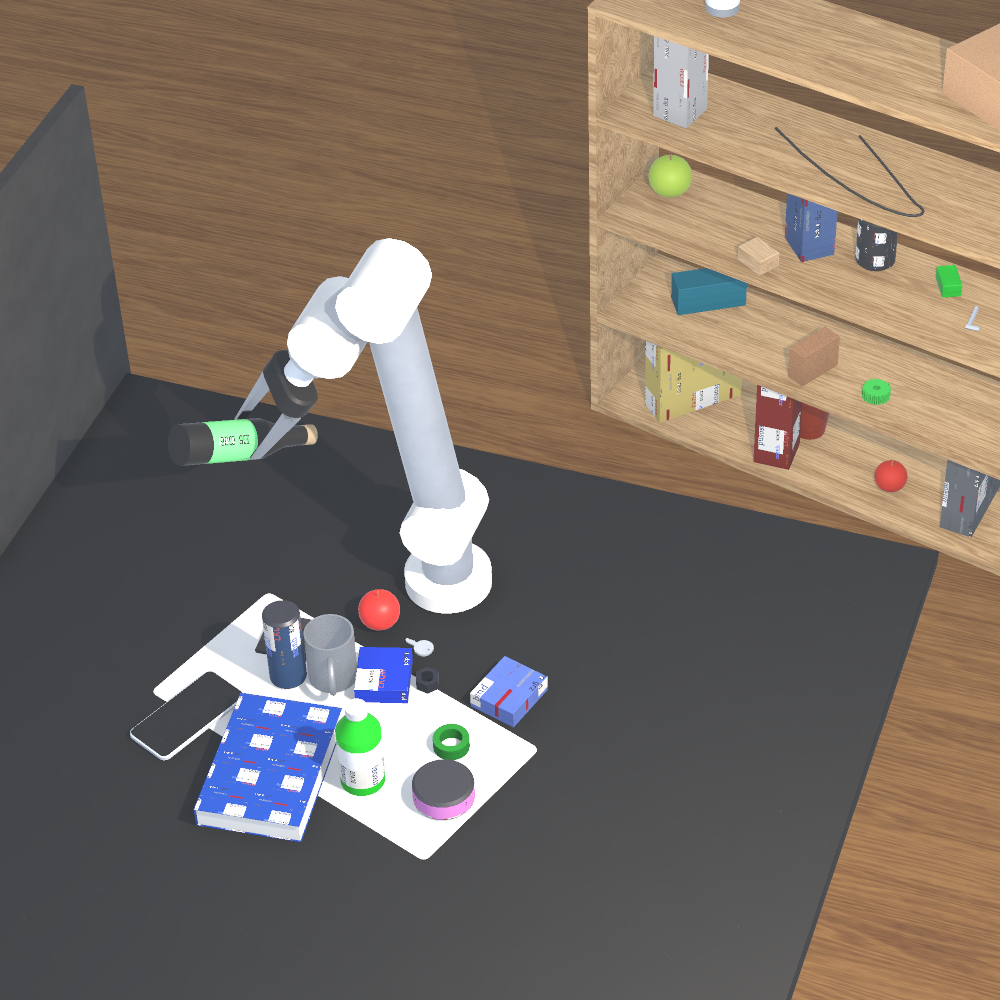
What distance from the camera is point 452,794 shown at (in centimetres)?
362.4

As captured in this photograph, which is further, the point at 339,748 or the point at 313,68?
the point at 313,68

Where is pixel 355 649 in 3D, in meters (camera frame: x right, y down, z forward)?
(-0.205, 0.212, 3.805)

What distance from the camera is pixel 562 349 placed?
5.359m

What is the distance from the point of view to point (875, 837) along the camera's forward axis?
14.557 ft

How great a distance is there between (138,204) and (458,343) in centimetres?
84.3

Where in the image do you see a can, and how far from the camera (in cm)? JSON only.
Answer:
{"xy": [443, 789], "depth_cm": 363.1}

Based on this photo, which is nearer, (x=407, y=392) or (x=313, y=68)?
(x=407, y=392)

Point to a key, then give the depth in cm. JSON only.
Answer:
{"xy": [421, 647], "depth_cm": 386.7}

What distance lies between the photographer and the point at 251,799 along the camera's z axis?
3630mm

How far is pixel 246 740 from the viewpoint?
3.707m

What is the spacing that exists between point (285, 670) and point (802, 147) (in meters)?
1.475

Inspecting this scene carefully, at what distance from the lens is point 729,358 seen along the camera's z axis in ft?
16.256

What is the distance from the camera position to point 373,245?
11.873ft

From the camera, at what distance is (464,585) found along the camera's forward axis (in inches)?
153.97

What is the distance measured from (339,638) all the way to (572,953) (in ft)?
2.032

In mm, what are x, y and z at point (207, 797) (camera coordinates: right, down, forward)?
(-396, 403, 3635)

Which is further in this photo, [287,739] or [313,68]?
[313,68]

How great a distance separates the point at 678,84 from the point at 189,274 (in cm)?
134.1
